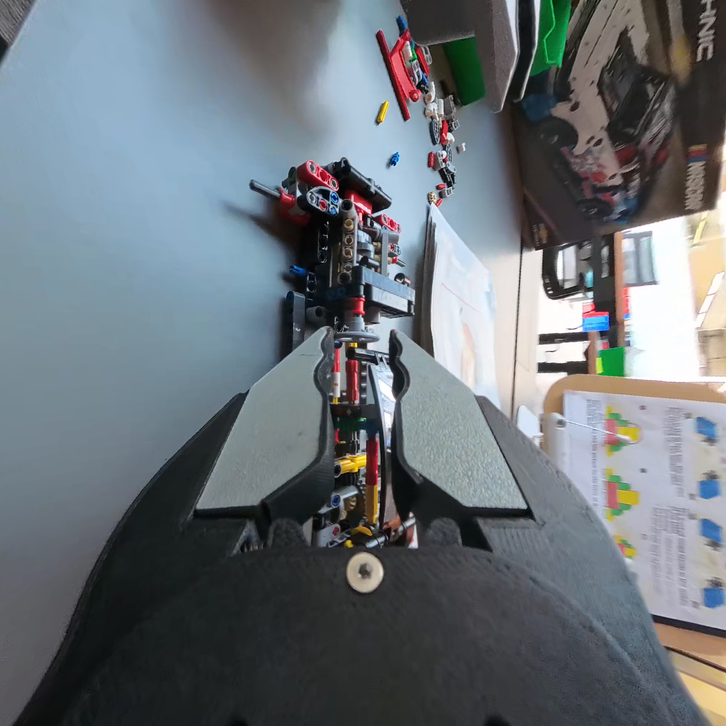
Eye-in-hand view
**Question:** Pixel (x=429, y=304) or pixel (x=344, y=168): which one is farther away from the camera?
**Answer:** pixel (x=429, y=304)

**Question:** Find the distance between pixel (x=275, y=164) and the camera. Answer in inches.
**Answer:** 6.5

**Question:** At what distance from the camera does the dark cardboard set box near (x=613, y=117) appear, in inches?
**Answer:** 18.8

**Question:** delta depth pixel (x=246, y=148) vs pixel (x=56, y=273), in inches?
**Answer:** 2.0

